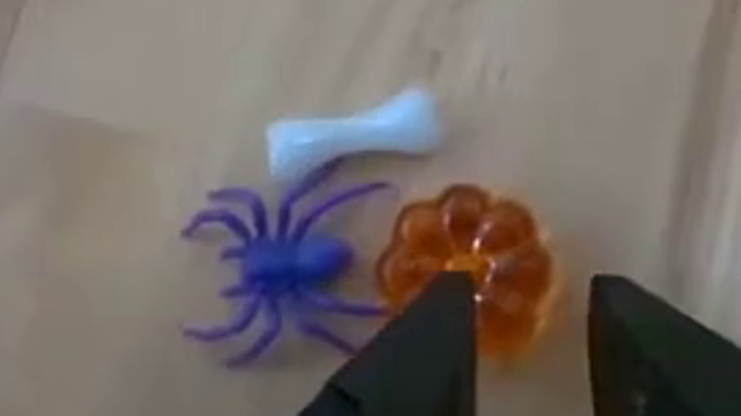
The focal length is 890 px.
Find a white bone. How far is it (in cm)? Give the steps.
Pixel: (395, 127)
Opposite edges: (269, 152), (435, 117)
Apparent size = sqrt((435 - 269)^2 + (152 - 117)^2) = 170 px
True size ≈ 2.5 cm
Depth = focal length * true size / apparent size = 890 * 2.5 / 170 = 13.1 cm
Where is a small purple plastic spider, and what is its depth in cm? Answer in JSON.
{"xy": [291, 261], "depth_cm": 12.7}
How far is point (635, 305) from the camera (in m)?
0.096
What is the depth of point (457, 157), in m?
0.128
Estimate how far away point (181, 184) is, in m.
0.132
